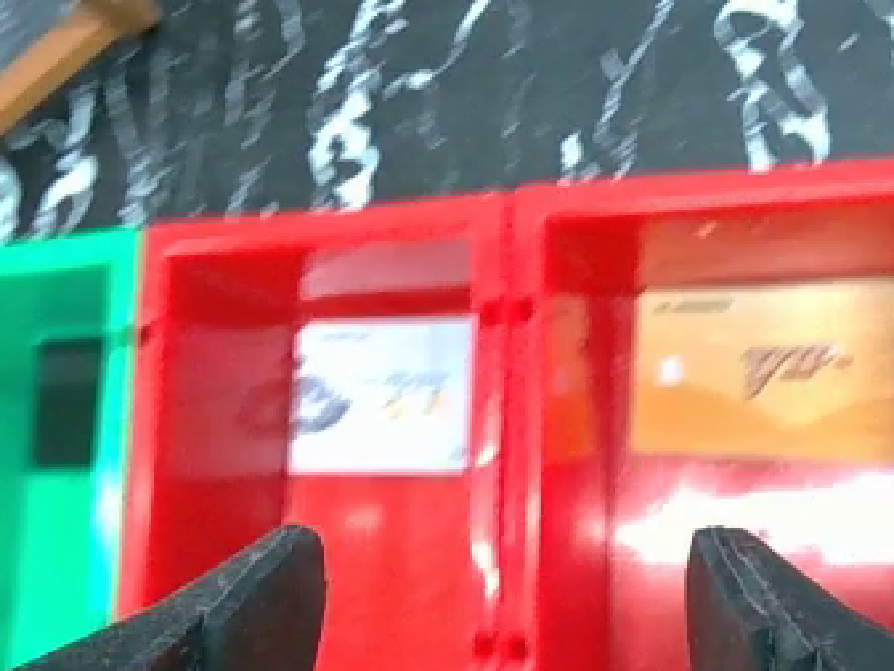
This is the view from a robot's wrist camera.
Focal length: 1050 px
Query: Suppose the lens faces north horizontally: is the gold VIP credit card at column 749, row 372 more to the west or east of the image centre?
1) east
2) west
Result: 1)
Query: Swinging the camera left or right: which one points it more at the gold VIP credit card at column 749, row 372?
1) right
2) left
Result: 1)
